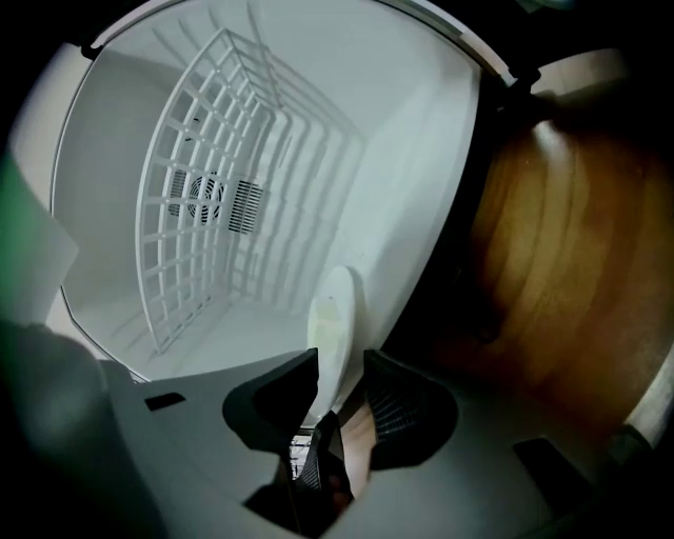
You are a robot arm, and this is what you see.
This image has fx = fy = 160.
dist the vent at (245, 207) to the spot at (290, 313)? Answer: They're about 20.5 centimeters apart.
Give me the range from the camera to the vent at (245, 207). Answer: About 23.1 centimeters.
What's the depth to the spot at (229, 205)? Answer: Approximately 22.0 centimeters.
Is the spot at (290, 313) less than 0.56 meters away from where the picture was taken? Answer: Yes.
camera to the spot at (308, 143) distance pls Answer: Looks like 20.8 centimeters.
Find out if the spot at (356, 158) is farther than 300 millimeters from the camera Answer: No.
